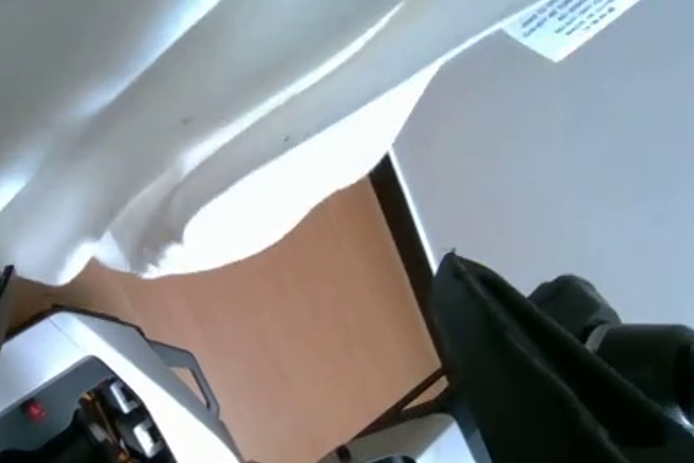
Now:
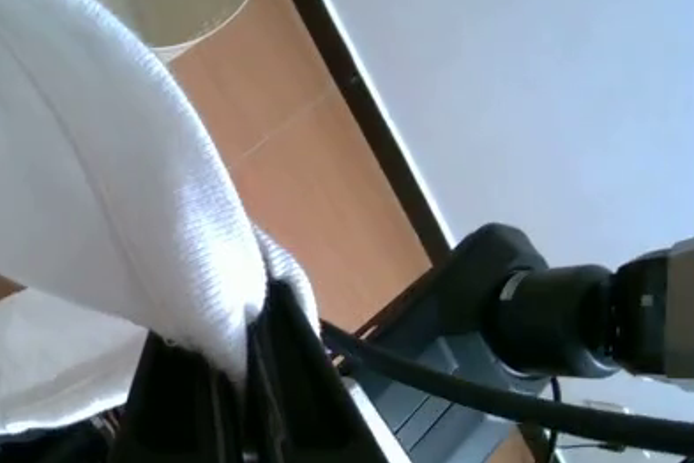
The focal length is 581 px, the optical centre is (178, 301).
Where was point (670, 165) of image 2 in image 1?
[662, 243]
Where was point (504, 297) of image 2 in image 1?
[594, 355]
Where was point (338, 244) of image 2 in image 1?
[336, 282]
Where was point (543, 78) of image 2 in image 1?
[552, 148]
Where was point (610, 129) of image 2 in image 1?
[610, 203]
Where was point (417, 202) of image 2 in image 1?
[413, 250]
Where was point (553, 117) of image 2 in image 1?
[558, 185]
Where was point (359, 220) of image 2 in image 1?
[357, 260]
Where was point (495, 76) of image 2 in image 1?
[506, 140]
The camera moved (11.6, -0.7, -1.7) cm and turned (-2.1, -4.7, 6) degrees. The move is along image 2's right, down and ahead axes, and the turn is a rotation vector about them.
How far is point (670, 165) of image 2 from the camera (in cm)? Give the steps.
Same point in image 1: (662, 243)
Lens distortion: too large to triangulate
Estimated depth ~ 106.7 cm
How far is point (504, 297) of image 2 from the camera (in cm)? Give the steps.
Same point in image 1: (594, 355)
Lens distortion: small
Without the rotation = (594, 355) rotated by (2.1, 4.7, -6) degrees = (673, 287)
Parallax in x = 673 - 504 = 169 px
Pixels from centre = 673 - 178 = 495 px
Depth = (focal length * move right - pixels from centre * move ahead) / parallax = (581 * 11.6 - 495 * (-1.7)) / 169 = (6739.6 - (-841.5)) / 169 = 7581.1 / 169 = 44.9 cm
